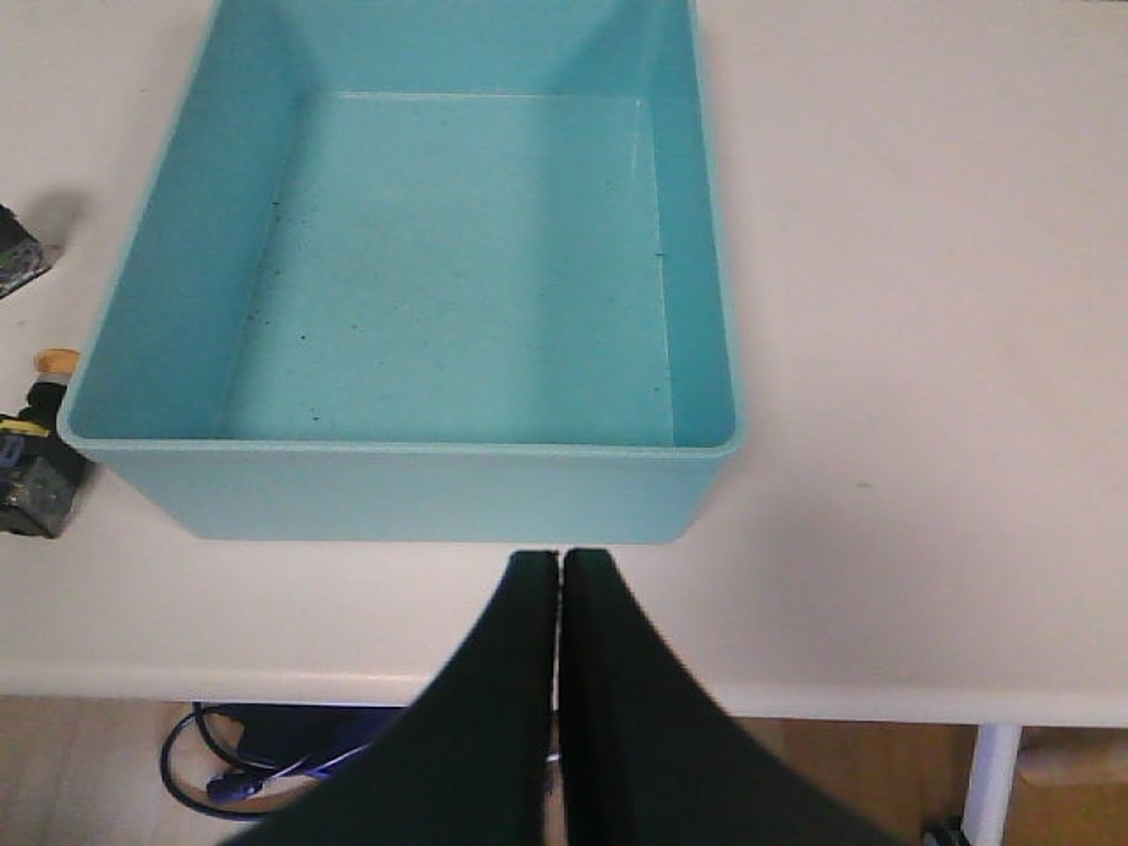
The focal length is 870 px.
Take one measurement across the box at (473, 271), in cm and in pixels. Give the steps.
Physical size ≈ 23.3 cm
Opposite edges: (120, 271), (719, 271)
Apparent size = 719 − 120 = 599 px
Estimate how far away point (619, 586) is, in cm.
10.2
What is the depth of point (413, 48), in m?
0.506
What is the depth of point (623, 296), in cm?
45.1
